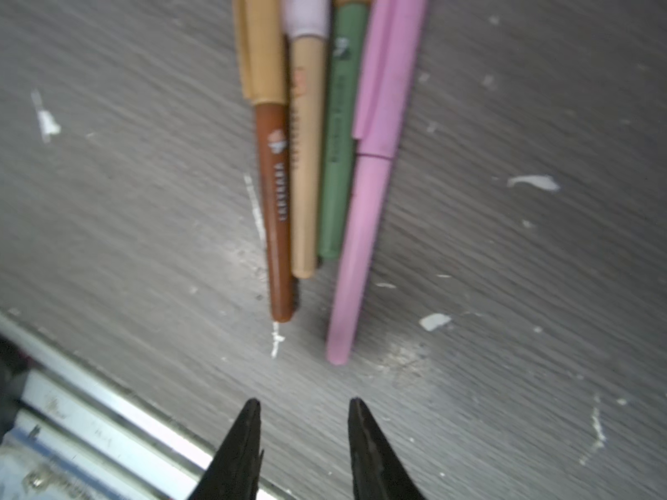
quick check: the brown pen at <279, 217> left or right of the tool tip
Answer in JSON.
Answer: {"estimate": "left"}
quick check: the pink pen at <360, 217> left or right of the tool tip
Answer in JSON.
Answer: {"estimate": "right"}
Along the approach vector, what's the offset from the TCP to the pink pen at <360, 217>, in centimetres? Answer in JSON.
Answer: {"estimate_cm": 3.3}
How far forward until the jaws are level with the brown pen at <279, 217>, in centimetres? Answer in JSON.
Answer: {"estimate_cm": 3.8}
